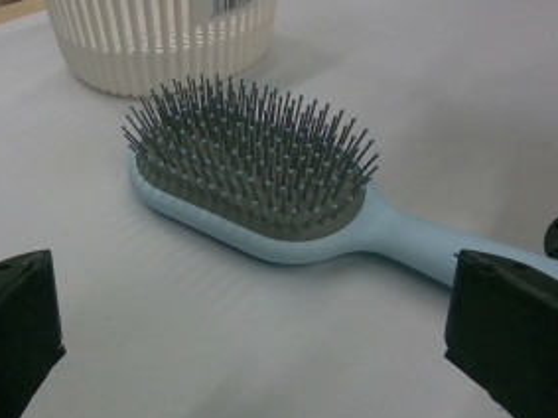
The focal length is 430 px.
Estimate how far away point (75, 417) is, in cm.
14.3
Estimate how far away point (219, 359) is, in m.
0.156
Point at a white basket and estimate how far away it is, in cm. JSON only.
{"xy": [137, 44], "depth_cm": 23.8}
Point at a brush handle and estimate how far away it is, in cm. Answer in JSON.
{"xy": [417, 241], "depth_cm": 17.1}
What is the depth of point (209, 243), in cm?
19.3
